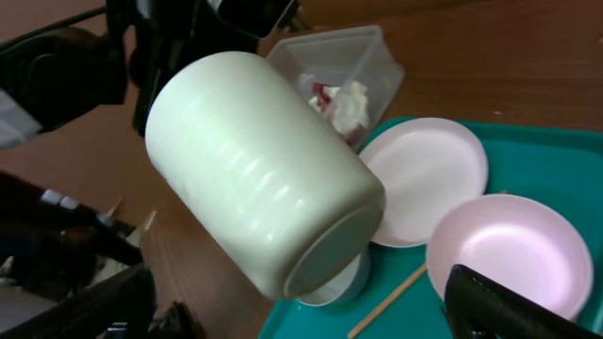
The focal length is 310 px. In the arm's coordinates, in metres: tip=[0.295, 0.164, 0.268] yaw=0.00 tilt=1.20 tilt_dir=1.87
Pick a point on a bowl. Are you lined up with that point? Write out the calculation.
Bowl: pixel (350, 285)
Spot straight below the gripper: (298, 280)
Gap right in the picture ≈ -0.108 m (measured parallel to the ground, though from here the point appears right of the landing spot)
Gap up in the picture ≈ 0.079 m
Picture right, in the arm's axes = (cos(yaw), sin(yaw)) = (cos(0.00), sin(0.00)) = (1.000, 0.000)
Picture up, in the arm's axes = (-sin(yaw), cos(yaw)) = (0.000, 1.000)
Move = gap right × picture right + gap up × picture up = -0.108 × (1.000, 0.000) + 0.079 × (0.000, 1.000) = (-0.108, 0.079) m
Target = tip + move = (0.295, 0.164) + (-0.108, 0.079) = (0.187, 0.243) m
Length of the move = √((-0.108)² + 0.079²) = 0.134 m
Lined up (within 0.02 m)? 0.134 ≥ 0.02, so no
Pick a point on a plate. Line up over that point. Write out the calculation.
Plate: pixel (424, 158)
Spot straight below the gripper: (298, 280)
Gap right in the picture ≈ 0.002 m
Gap up in the picture ≈ 0.237 m
Picture right, in the arm's axes = (cos(yaw), sin(yaw)) = (cos(0.00), sin(0.00)) = (1.000, 0.000)
Picture up, in the arm's axes = (-sin(yaw), cos(yaw)) = (0.000, 1.000)
Move = gap right × picture right + gap up × picture up = 0.002 × (1.000, 0.000) + 0.237 × (0.000, 1.000) = (0.002, 0.237) m
Target = tip + move = (0.295, 0.164) + (0.002, 0.237) = (0.297, 0.401) m
Length of the move = √(0.002² + 0.237²) = 0.237 m
Lined up before the move (within 0.02 m)? 0.237 ≥ 0.02, so no
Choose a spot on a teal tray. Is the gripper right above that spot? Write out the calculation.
Teal tray: pixel (545, 160)
Spot straight below the gripper: (298, 280)
Gap right in the picture ≈ 0.116 m
Gap up in the picture ≈ 0.177 m
Picture right, in the arm's axes = (cos(yaw), sin(yaw)) = (cos(0.00), sin(0.00)) = (1.000, 0.000)
Picture up, in the arm's axes = (-sin(yaw), cos(yaw)) = (0.000, 1.000)
Move = gap right × picture right + gap up × picture up = 0.116 × (1.000, 0.000) + 0.177 × (0.000, 1.000) = (0.116, 0.177) m
Target = tip + move = (0.295, 0.164) + (0.116, 0.177) = (0.411, 0.341) m
Length of the move = √(0.116² + 0.177²) = 0.212 m
Lined up (within 0.02 m)? 0.212 ≥ 0.02, so no
